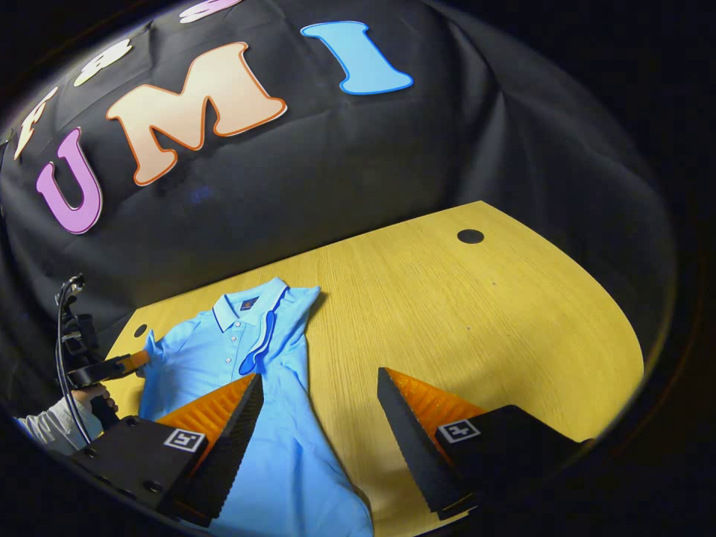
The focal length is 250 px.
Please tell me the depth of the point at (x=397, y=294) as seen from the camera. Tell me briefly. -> The range from the camera to the point at (x=397, y=294) is 362 mm.
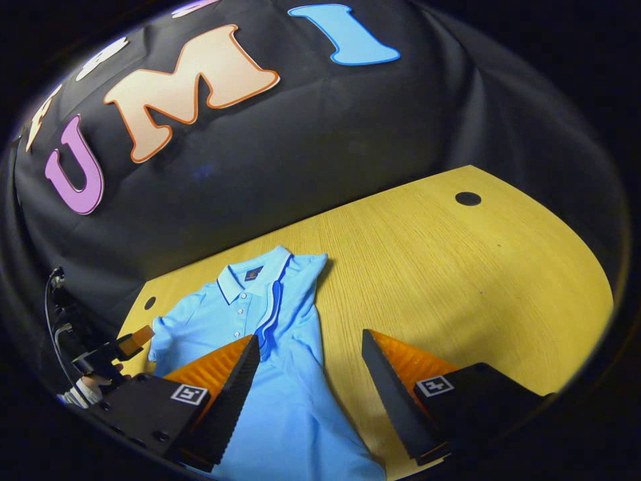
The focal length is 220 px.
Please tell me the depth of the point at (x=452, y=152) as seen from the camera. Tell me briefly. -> The range from the camera to the point at (x=452, y=152) is 430 mm.
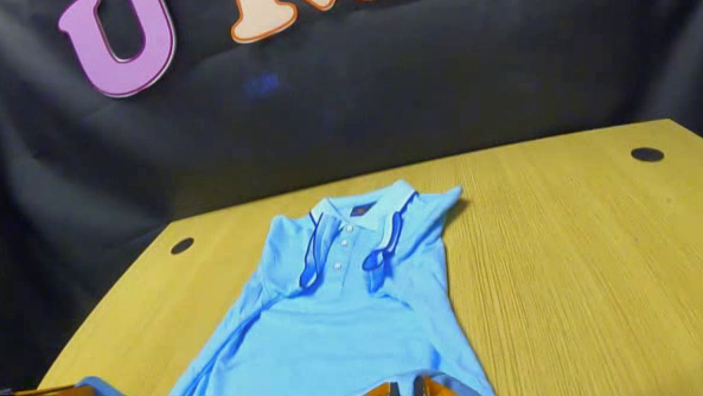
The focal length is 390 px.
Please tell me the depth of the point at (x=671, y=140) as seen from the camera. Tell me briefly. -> The range from the camera to the point at (x=671, y=140) is 466 mm.
